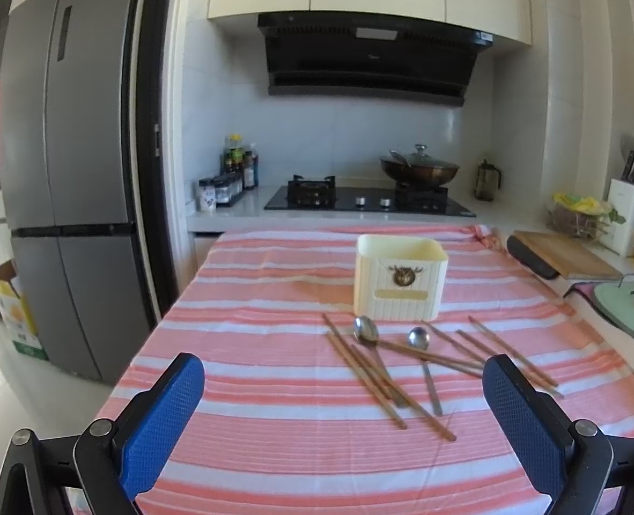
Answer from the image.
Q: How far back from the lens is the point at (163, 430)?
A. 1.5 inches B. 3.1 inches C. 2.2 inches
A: B.
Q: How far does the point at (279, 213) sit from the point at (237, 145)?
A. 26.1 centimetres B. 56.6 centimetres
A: B.
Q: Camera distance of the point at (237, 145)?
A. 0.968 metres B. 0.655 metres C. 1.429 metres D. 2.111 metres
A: C.
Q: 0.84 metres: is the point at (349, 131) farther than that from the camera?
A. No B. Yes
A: B.
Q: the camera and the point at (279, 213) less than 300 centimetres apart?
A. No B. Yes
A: B.
